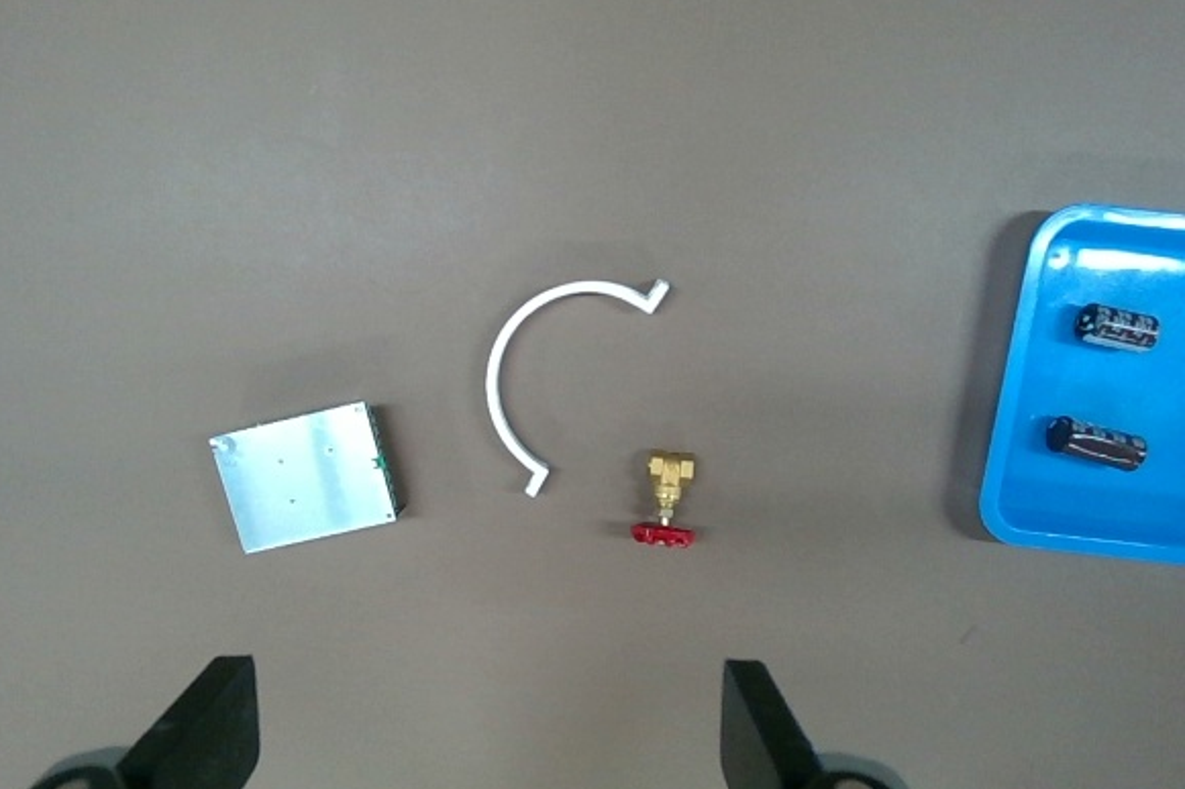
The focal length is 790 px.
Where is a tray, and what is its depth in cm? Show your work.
Location: (1041, 396)
Endpoints: (1082, 206), (1082, 551)
Span in the image = 551 − 206 = 345 px
Real span ≈ 26.3 cm
Distance = focal length × real span ÷ span in the image = 790 × 26.3 ÷ 345 = 60.2 cm
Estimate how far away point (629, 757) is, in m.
0.688
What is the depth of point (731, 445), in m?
0.644
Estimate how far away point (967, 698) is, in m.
0.666
